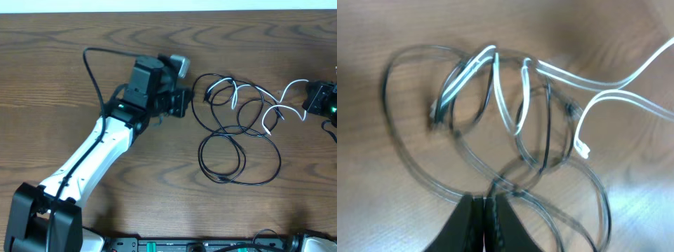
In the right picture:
axial distance tip to the small white plug at (582, 148)	24.4 centimeters
the small white plug at (582, 148) side-to-side offset	right: 15.9 centimeters
